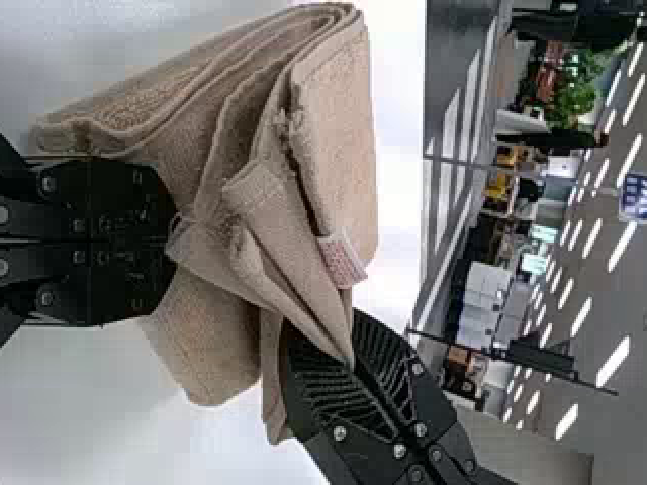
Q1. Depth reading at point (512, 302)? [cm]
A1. 870.5 cm.

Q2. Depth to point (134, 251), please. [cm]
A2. 15.5 cm.

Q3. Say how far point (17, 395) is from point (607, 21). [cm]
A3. 647.8 cm.

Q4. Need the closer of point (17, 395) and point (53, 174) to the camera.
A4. Point (53, 174).

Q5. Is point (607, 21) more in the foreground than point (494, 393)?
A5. Yes.

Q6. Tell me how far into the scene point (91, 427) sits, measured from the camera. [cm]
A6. 20.6 cm.

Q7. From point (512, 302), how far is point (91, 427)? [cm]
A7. 941.5 cm.

